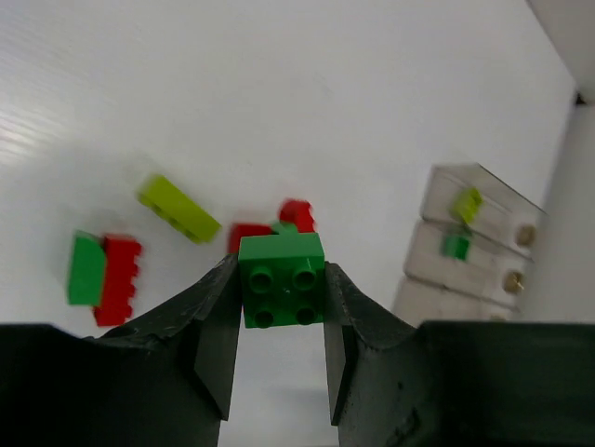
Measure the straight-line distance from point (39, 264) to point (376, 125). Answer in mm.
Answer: 350
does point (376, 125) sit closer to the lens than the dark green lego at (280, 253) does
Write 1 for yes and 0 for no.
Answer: 0
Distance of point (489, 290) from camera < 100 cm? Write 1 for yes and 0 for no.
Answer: 1
